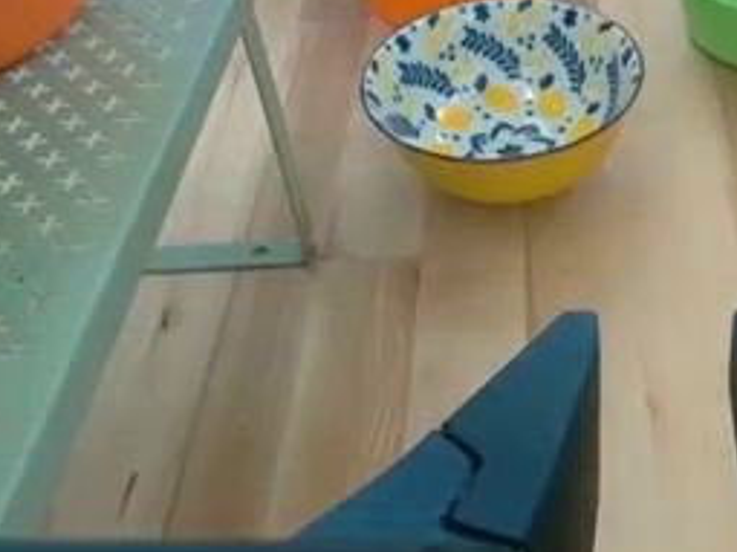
<question>Which is closer to where the photo was taken from, the spot at x=310, y=446 or the spot at x=403, y=62?
(1) the spot at x=310, y=446
(2) the spot at x=403, y=62</question>
<answer>1</answer>
<question>Could you estimate how far the spot at x=36, y=117 is from the camera?
(1) 1316 mm
(2) 789 mm
(3) 284 mm
(4) 473 mm</question>
<answer>3</answer>
<question>How far is the spot at x=252, y=382 from where the picture was taken?
(1) 48 mm
(2) 190 mm
(3) 95 mm
(4) 378 mm</question>
<answer>4</answer>
